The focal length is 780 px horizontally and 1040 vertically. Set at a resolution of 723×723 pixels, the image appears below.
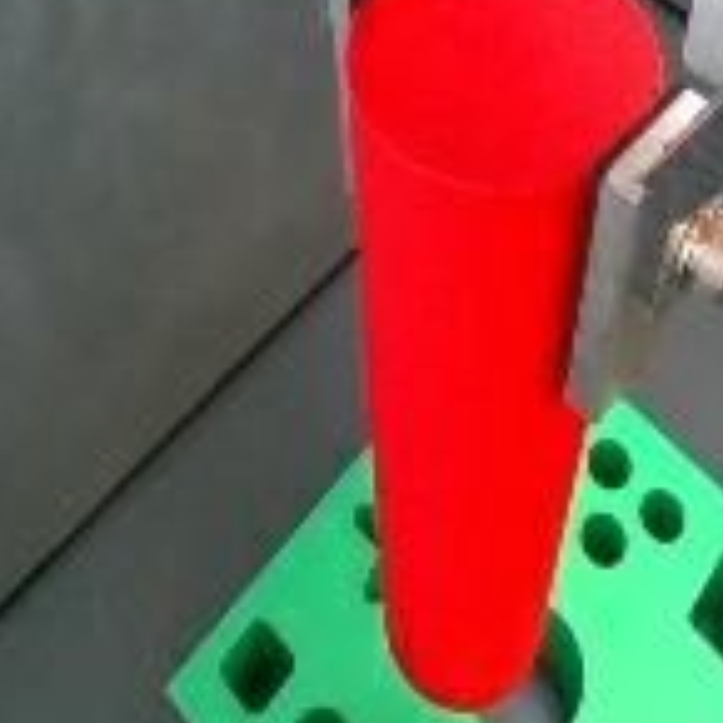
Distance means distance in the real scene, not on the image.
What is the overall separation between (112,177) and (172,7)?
0.078m

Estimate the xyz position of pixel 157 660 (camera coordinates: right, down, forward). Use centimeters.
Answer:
(-10.3, 11.4, 40.1)

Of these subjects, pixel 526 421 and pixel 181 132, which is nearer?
pixel 526 421

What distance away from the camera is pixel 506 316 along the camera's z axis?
0.129m

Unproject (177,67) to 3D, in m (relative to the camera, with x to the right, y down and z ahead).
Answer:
(-0.100, -0.121, 0.448)

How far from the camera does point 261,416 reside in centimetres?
46.2

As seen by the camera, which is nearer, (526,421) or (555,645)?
(526,421)

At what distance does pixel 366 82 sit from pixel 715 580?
31.7 centimetres

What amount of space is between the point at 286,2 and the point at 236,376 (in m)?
0.170

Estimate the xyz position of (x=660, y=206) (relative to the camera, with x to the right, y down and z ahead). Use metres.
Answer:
(0.043, -0.017, 0.109)

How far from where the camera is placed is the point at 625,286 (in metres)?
0.118

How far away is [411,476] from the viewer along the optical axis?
0.546 feet

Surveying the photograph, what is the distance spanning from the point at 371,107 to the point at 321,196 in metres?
0.375

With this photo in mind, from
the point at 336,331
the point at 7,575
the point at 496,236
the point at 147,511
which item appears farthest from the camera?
the point at 336,331

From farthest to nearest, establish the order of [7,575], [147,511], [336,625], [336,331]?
[336,331] → [147,511] → [7,575] → [336,625]

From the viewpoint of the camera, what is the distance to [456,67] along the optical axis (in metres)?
0.129

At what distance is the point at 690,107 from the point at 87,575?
38.4 cm

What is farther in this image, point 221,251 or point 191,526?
point 221,251

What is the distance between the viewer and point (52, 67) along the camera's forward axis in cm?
41.4

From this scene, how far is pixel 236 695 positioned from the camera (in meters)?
0.367

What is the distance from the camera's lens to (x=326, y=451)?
1.473 ft

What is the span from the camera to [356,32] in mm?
135

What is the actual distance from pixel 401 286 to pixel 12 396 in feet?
1.084
